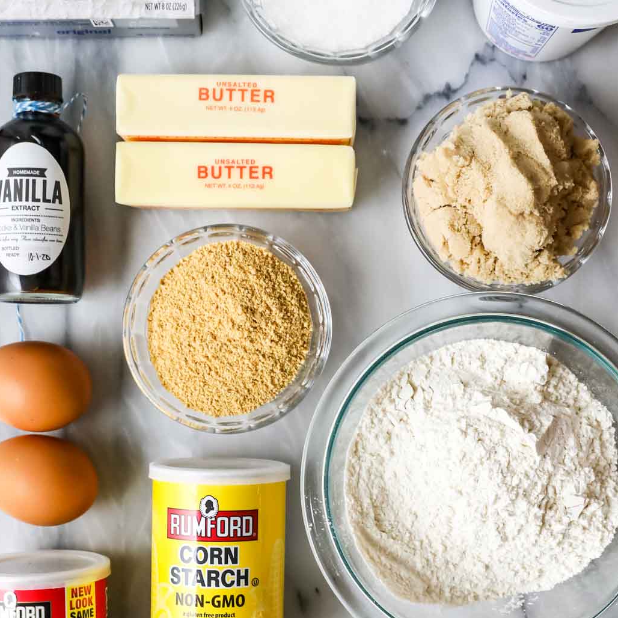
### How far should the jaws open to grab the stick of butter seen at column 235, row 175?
3.1 cm

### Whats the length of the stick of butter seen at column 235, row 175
12.0 cm

